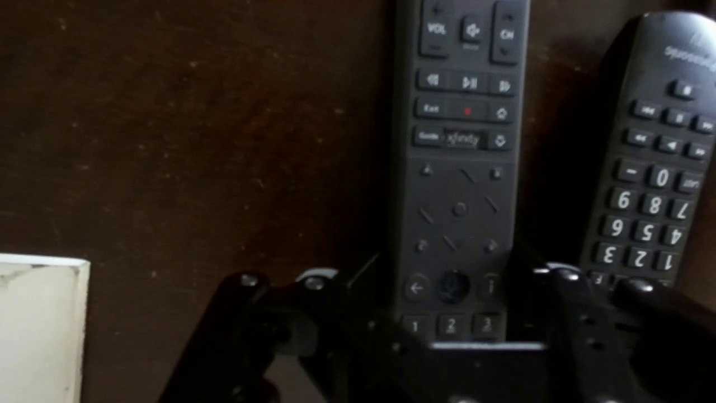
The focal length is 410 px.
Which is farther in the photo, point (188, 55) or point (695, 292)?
point (695, 292)

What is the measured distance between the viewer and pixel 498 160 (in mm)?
140

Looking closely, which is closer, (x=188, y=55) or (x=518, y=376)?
(x=518, y=376)

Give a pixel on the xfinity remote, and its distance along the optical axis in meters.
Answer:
(461, 184), 0.139 meters

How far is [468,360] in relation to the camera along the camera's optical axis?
3.43 inches

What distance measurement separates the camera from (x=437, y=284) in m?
0.141

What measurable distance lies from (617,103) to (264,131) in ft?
0.406

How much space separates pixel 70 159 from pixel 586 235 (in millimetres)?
176

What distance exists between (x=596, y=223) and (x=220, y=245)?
13.5 centimetres

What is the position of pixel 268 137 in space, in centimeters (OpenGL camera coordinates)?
(-3.2, 2.3, -14.3)

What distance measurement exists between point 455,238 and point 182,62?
107 millimetres

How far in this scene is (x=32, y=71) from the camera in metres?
0.123

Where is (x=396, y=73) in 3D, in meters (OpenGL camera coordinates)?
(0.013, 0.044, -0.140)

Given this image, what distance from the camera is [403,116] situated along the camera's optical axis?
13.5 cm

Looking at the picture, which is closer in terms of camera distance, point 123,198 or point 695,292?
point 123,198

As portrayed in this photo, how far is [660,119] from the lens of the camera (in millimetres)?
147

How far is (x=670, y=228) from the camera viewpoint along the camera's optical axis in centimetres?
15.4

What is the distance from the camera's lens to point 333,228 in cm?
15.4
